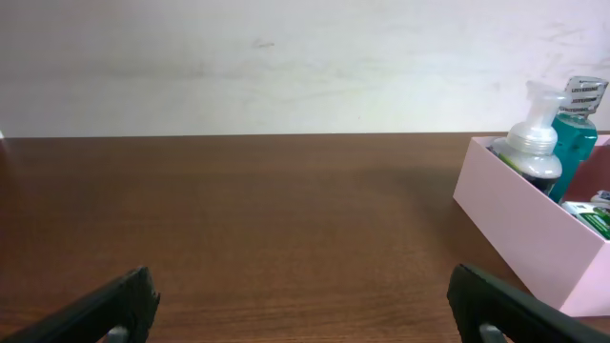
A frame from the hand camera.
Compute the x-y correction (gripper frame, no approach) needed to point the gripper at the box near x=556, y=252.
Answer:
Shift 22.1 cm to the right and 11.0 cm down.
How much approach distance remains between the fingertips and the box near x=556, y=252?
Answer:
About 14.1 cm.
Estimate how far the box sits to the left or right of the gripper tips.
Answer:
22.1 cm to the right, more or less.
